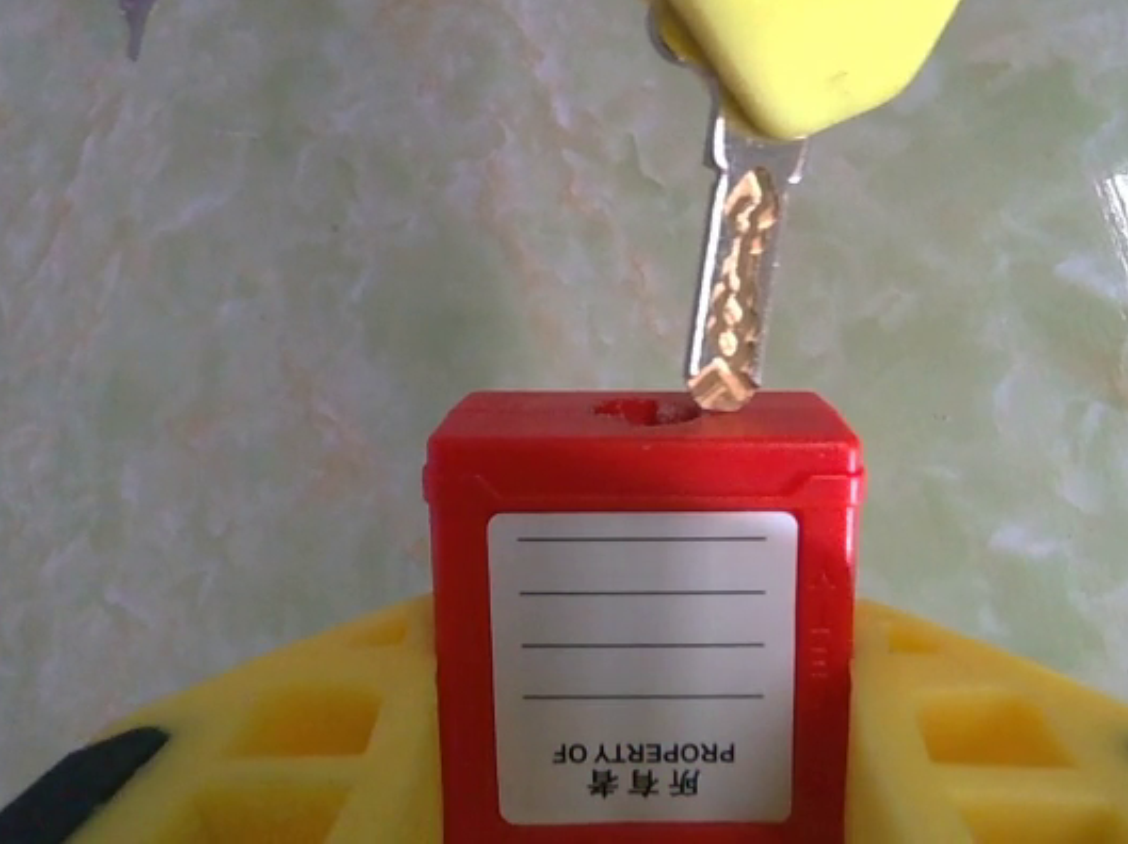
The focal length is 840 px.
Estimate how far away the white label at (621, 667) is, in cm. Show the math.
Real size ≈ 2.6 cm
Opposite edges: (496, 669), (795, 666)
Apparent size = √((795 − 496)² + (669 − 666)²) = 299 px
Distance = focal length × real size ÷ apparent size = 840 × 2.6 ÷ 299 = 7.3 cm
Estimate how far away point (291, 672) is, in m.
0.071
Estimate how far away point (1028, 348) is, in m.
0.267
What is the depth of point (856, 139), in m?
0.301
